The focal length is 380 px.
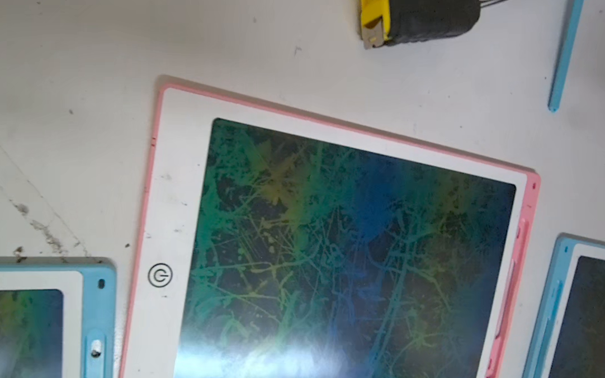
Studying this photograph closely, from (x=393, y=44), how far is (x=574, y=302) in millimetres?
272

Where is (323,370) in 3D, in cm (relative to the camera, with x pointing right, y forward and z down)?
(1.3, 24.9, 11.3)

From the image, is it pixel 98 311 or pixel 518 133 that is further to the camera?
pixel 518 133

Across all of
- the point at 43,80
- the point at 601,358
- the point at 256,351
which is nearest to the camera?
the point at 43,80

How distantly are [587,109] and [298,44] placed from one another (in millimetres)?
257

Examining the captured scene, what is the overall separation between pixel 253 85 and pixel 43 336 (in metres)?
0.167

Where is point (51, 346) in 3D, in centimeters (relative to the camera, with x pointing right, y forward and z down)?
(-13.0, 18.2, 7.6)

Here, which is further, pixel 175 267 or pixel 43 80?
pixel 175 267

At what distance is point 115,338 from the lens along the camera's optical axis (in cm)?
19.5

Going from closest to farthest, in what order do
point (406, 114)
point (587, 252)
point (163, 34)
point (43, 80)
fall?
1. point (43, 80)
2. point (163, 34)
3. point (406, 114)
4. point (587, 252)

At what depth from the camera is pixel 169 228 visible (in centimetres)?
20.1

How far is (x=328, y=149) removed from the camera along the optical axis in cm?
23.5

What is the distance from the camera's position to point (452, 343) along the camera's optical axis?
0.961 ft

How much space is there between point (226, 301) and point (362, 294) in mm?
93

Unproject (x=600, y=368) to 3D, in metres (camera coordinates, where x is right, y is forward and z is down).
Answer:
(0.271, 0.366, 0.155)

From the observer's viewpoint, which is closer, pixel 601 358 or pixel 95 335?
pixel 95 335

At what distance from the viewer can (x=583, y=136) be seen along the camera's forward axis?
32.8 centimetres

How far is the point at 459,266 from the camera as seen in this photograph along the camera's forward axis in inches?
11.30

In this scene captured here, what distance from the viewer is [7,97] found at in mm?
167

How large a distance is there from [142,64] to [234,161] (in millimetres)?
68

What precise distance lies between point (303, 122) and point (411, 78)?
0.271 ft

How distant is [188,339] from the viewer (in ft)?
0.692

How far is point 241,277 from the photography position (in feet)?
0.723
